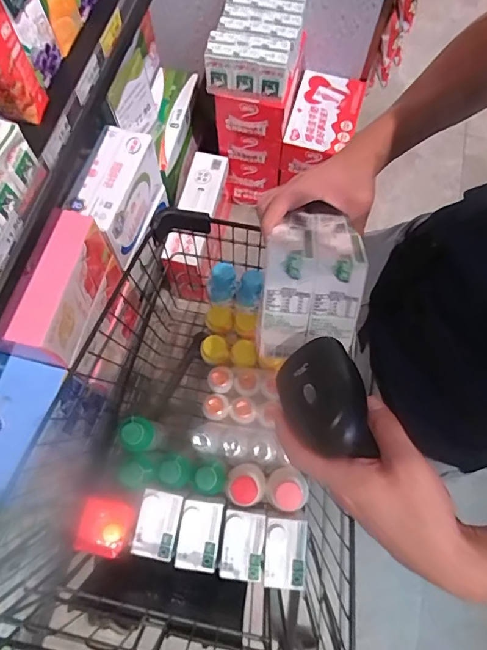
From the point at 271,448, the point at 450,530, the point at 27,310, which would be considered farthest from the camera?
the point at 27,310

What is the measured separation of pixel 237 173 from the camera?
4.742ft

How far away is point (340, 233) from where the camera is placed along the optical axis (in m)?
0.422

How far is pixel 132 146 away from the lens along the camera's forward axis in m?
1.042

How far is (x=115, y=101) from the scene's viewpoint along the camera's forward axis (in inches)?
41.94

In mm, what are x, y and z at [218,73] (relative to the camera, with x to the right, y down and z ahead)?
(-62, -617, 1104)

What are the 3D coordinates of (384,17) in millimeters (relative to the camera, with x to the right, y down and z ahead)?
(363, -788, 1156)

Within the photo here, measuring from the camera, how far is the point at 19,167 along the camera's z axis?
0.692 m

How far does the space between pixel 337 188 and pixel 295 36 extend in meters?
0.863

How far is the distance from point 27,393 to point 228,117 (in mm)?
865

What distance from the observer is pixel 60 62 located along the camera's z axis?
83.7 centimetres

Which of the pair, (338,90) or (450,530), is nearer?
(450,530)

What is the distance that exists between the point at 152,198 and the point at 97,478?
694mm

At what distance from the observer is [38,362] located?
0.932 metres

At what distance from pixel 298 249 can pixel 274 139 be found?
38.70 inches

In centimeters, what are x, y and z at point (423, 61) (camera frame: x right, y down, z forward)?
(85.2, -124.8, 213.5)

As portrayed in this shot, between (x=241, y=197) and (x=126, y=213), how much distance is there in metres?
0.589

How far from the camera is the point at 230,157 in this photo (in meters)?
1.375

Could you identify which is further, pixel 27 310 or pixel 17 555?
pixel 27 310

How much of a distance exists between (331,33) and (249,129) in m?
0.334

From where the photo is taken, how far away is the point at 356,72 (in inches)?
50.89

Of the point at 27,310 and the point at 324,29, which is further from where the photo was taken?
the point at 324,29

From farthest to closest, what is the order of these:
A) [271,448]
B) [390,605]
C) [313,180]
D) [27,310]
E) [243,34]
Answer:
[390,605], [243,34], [27,310], [271,448], [313,180]
